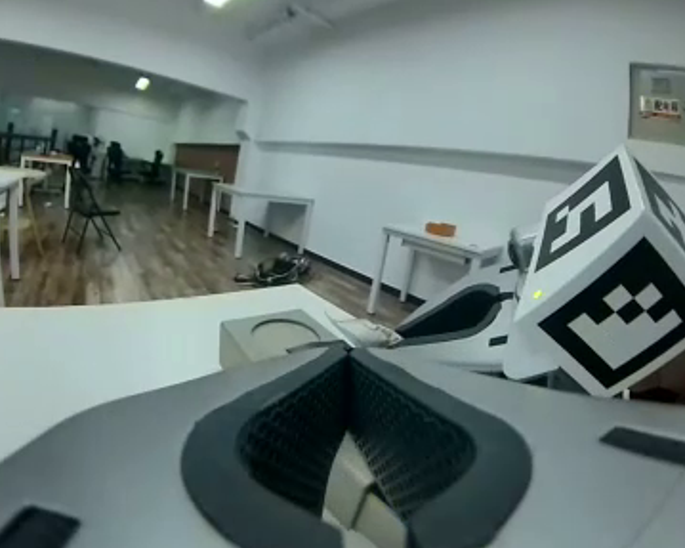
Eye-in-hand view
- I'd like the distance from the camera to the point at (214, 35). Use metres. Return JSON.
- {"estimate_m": 3.140}
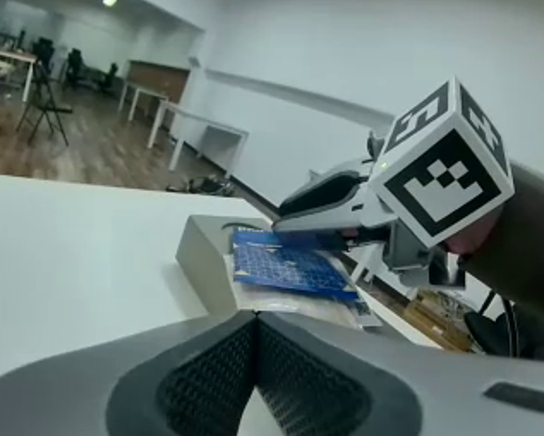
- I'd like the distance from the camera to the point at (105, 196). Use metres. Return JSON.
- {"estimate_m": 0.354}
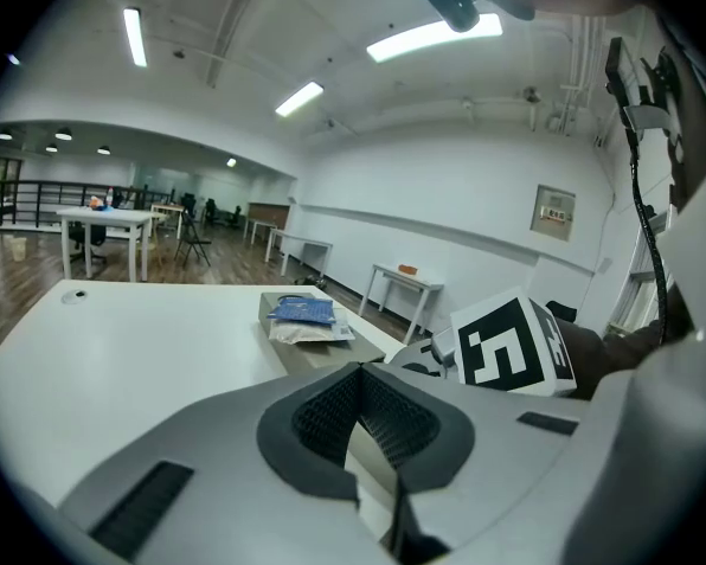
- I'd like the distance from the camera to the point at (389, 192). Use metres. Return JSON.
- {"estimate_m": 2.603}
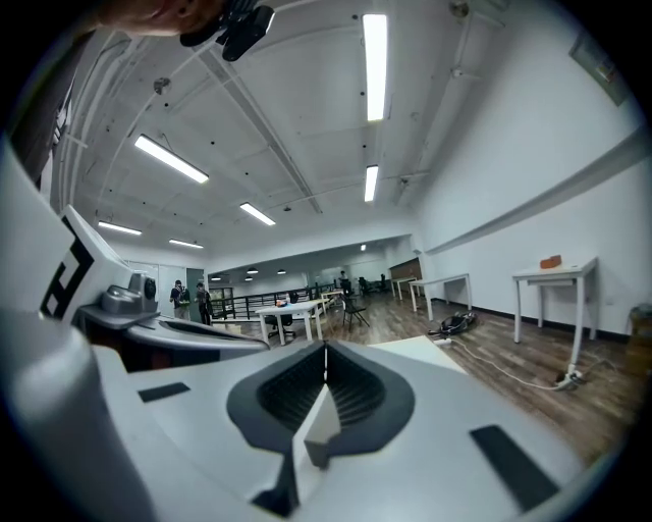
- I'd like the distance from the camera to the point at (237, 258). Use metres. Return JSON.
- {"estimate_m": 5.061}
